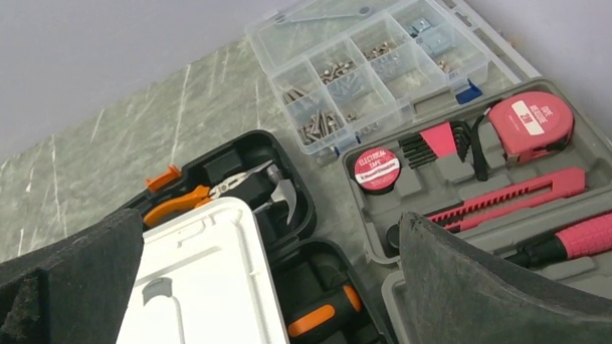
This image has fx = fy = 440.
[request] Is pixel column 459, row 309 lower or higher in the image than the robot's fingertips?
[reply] In the image, pixel column 459, row 309 appears lower than the robot's fingertips.
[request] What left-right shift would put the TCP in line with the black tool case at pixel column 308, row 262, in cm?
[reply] Should be 2.5 cm right.
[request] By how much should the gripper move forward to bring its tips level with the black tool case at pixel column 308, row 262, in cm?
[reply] Roughly 9.8 cm.
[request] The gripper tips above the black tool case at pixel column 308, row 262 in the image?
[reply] Yes.
